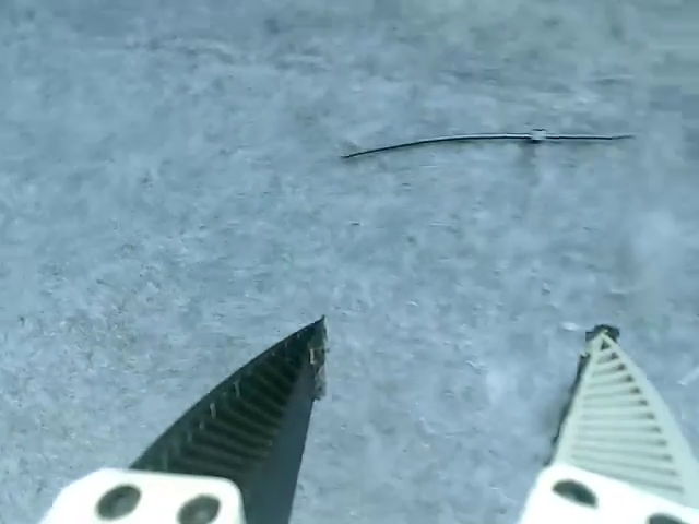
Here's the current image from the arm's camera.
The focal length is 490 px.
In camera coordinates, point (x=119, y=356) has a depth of 24.7 cm.
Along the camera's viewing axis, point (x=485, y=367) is 21.2 cm out.
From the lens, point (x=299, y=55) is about 19.5 cm away.
